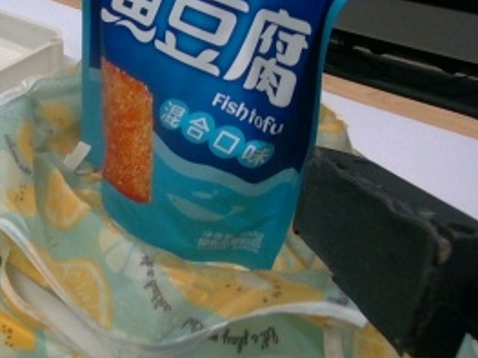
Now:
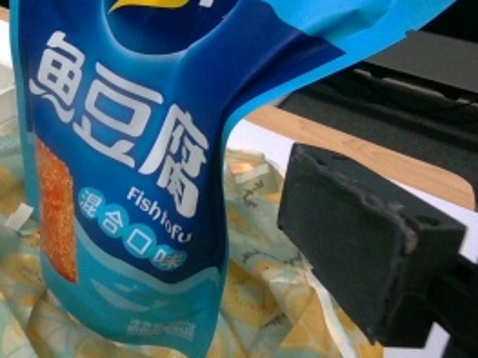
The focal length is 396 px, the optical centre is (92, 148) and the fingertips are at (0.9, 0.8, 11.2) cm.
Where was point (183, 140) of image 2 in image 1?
[277, 36]
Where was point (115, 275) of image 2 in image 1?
[196, 182]
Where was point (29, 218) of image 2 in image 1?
[85, 159]
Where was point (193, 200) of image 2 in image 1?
[290, 89]
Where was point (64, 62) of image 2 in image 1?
out of view
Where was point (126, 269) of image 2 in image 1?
[209, 174]
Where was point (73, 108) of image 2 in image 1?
[154, 27]
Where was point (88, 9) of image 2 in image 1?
out of view
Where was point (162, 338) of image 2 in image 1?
[228, 254]
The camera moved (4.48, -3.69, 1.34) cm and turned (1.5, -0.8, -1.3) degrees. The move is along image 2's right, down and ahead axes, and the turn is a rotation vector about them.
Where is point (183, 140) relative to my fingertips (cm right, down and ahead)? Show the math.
Same point in image 1: (277, 36)
Lens distortion: small
Corrected for the turn = (277, 36) rotated by (-1.5, 0.8, 1.3) degrees = (285, 51)
Disparity in x = 285 - 183 = 102 px
Pixels from centre = 285 - 92 = 193 px
Depth = (focal length * move right - pixels from centre * move ahead) / disparity = (396 * 4.48 - 193 * 1.34) / 102 = (1774.08 - 258.62) / 102 = 1515.46 / 102 = 14.9 cm
Right of the camera = (x - centre x) * depth / focal length = (183 - 92) * 14.9 / 396 = 3.4 cm
Down from the camera = (y - centre y) * depth / focal length = (140 - 148) * 14.9 / 396 = -0.3 cm
Offset = (right, down, depth) - fingertips = (3.4, -0.3, 14.9) - (0.9, 0.8, 11.2) = (2.5, -1.1, 3.7) cm
If I closed now, would that point be between the fingertips? no
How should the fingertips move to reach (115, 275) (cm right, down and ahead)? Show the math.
Same point in image 1: (196, 182)
Lens distortion: small
Corrected for the turn = (196, 182) rotated by (-1.5, 0.8, 1.3) degrees = (201, 195)
Disparity in x = 201 - 115 = 86 px
Pixels from centre = 201 - 92 = 109 px
Depth = (focal length * move right - pixels from centre * move ahead) / disparity = (396 * 4.48 - 109 * 1.34) / 86 = (1774.08 - 146.06) / 86 = 1628.02 / 86 = 18.9 cm
Right of the camera = (x - centre x) * depth / focal length = (115 - 92) * 18.9 / 396 = 1.1 cm
Down from the camera = (y - centre y) * depth / focal length = (275 - 148) * 18.9 / 396 = 6.1 cm
Offset = (right, down, depth) - fingertips = (1.1, 6.1, 18.9) - (0.9, 0.8, 11.2) = (0.2, 5.3, 7.7) cm
If I closed now, would that point be between the fingertips? no
